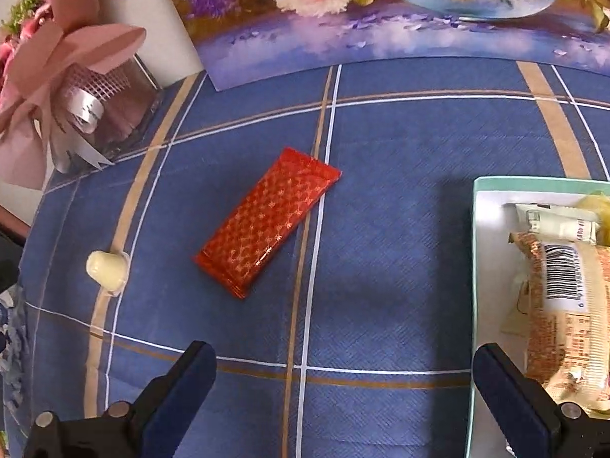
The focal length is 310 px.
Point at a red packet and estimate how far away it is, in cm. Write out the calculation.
Position in the image: (245, 241)
Edges: (217, 280), (313, 158)
Size in pixels = √((313 − 217)² + (280 − 158)²) = 155 px
Real size ≈ 12.0 cm
Depth = focal length × real size / size in pixels = 310 × 12.0 / 155 = 24.0 cm
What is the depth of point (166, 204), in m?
0.273
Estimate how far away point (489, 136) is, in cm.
21.6
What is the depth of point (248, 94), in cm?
31.0
